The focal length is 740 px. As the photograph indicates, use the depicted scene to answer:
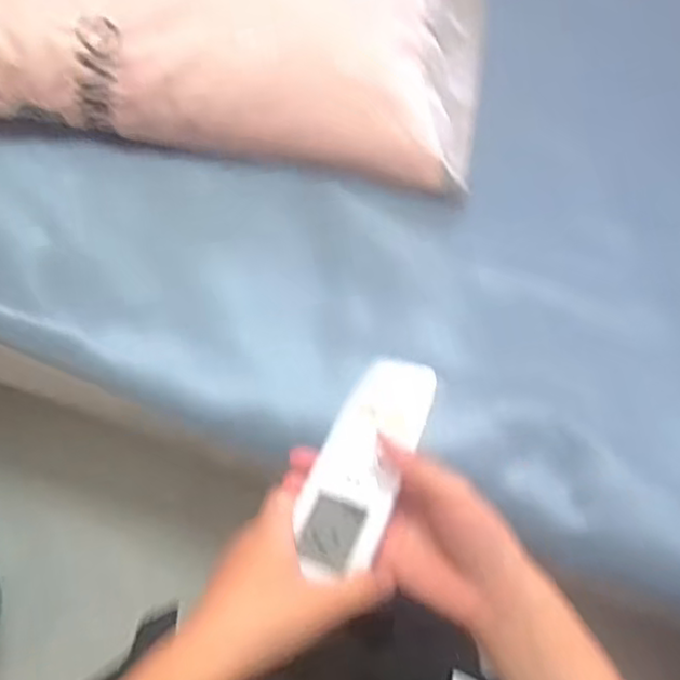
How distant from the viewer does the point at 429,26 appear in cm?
92.4

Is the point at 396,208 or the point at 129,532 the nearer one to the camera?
the point at 396,208

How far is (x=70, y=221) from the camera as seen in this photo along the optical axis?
32.47 inches

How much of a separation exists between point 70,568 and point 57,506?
0.326 feet

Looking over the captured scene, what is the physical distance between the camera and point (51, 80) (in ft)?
2.48

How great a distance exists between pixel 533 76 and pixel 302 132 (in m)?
0.32

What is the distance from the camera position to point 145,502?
45.97 inches

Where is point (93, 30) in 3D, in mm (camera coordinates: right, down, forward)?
(-268, -337, 761)

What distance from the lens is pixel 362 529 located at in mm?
441

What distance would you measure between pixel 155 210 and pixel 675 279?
0.60 meters

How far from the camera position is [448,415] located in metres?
0.79

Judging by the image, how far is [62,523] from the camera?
1199mm

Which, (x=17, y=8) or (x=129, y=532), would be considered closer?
(x=17, y=8)

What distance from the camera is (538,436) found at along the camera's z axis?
2.709ft

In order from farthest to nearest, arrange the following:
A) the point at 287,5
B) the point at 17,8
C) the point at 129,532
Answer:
the point at 129,532 > the point at 287,5 > the point at 17,8

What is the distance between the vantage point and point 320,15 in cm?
84.7

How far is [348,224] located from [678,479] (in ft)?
1.49

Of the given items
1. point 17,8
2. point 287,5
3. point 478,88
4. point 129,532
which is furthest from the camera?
point 129,532

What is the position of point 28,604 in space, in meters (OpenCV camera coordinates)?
(-0.503, 0.425, 1.181)

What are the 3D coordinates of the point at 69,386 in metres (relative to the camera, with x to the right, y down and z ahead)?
(-0.304, 0.052, 0.812)

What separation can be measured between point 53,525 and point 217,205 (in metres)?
0.68

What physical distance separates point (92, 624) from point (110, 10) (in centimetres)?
89.7

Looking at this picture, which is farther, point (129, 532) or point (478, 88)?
point (129, 532)
